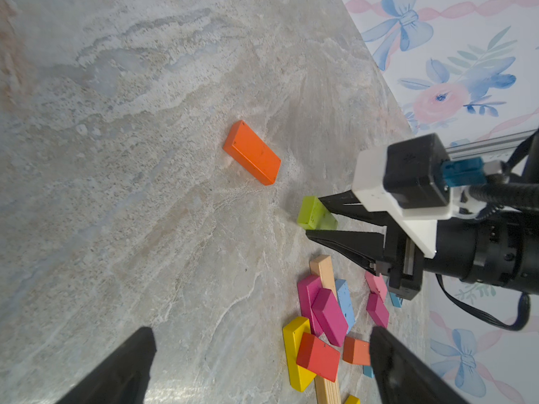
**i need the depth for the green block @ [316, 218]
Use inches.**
9.8 in.

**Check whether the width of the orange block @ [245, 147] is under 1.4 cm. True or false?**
False.

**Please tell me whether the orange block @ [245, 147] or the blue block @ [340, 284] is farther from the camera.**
The blue block.

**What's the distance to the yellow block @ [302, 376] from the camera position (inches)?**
9.8 in.

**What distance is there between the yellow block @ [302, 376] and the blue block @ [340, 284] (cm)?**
12.1 cm.

